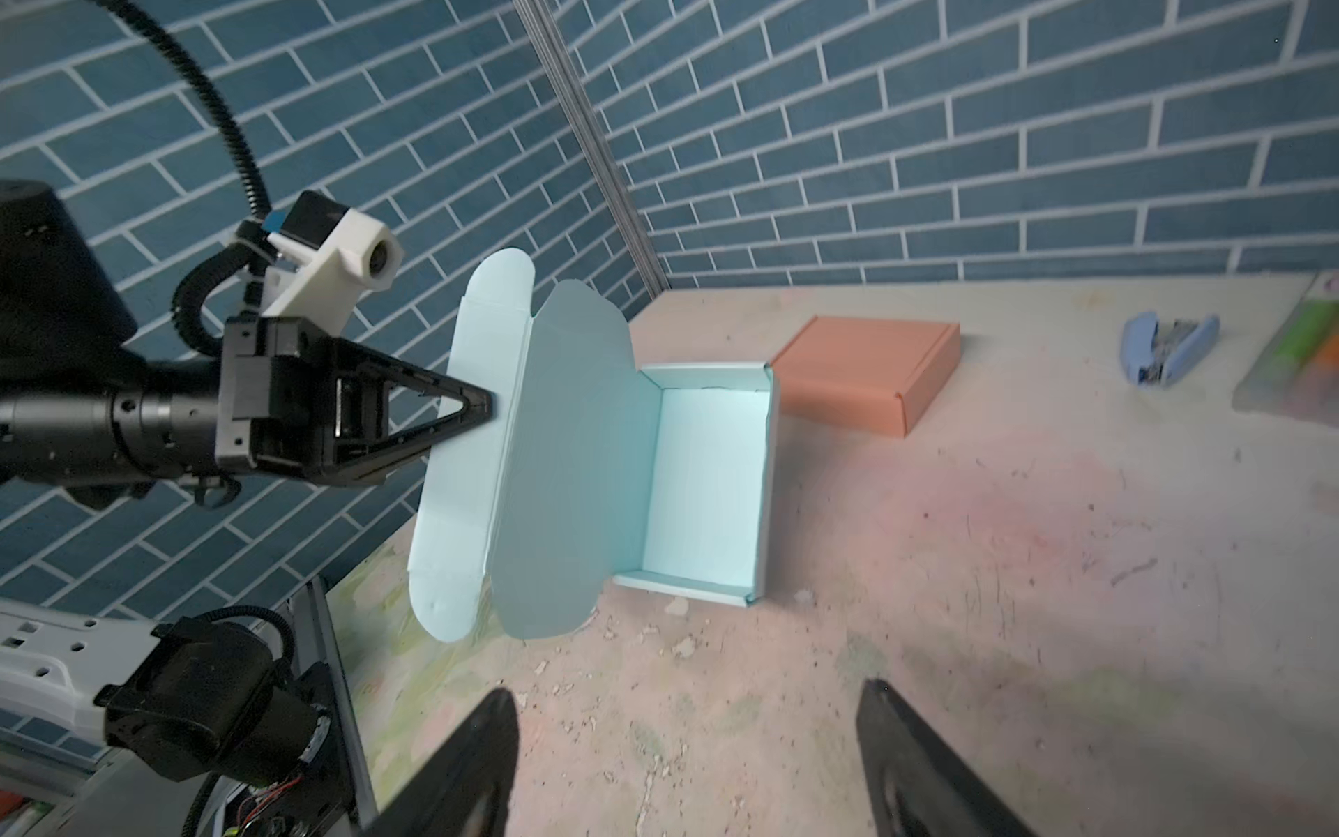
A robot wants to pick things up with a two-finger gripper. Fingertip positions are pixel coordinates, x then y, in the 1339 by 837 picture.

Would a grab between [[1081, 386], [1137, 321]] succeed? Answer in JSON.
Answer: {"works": false, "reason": "slips"}

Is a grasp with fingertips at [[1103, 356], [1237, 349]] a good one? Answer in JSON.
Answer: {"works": true}

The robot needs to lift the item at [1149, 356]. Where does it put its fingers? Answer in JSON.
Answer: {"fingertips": [[1101, 359], [1224, 364]]}

